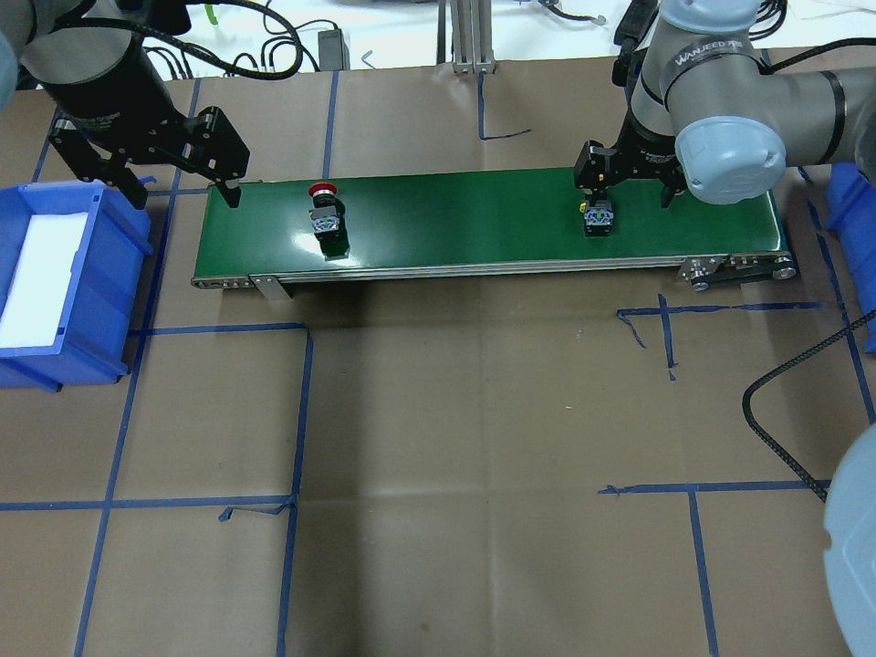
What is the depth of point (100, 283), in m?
0.846
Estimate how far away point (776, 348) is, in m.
0.844
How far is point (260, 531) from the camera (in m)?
0.780
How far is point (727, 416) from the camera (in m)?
0.809
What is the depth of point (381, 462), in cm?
80.8
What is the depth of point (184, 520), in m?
0.796
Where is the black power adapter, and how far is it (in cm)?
(334, 54), 120.9 cm
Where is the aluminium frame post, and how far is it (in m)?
(472, 27), 0.987 m
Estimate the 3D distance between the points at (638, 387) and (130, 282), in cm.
72.5
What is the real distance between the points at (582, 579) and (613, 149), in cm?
49.6
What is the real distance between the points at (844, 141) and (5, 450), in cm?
102.1
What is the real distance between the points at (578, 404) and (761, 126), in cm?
43.6
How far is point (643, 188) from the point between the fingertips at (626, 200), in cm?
7.5
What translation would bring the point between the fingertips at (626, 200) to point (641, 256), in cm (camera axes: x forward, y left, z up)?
2.4, -2.5, -6.9
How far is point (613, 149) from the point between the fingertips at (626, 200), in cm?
10.5
